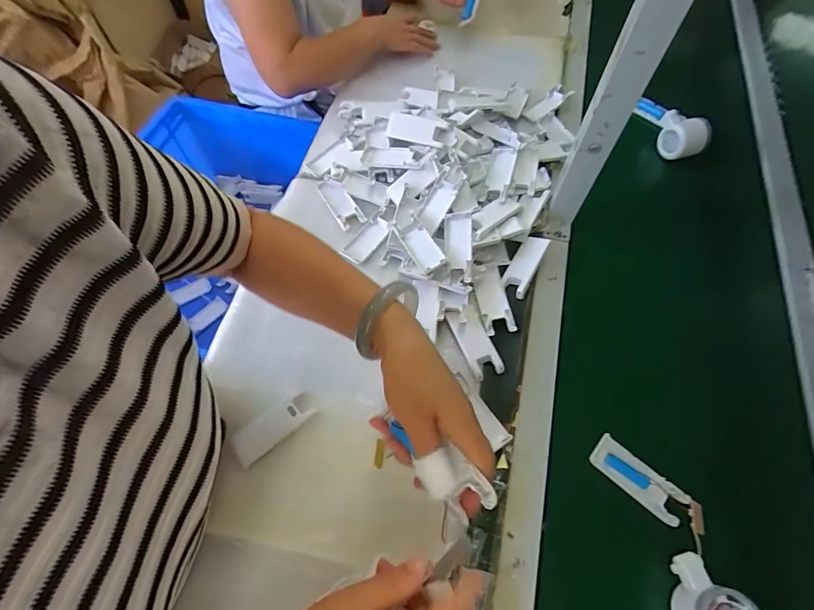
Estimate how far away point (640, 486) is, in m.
0.444
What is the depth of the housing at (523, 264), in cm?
56.0
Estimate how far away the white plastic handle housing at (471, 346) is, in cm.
51.5
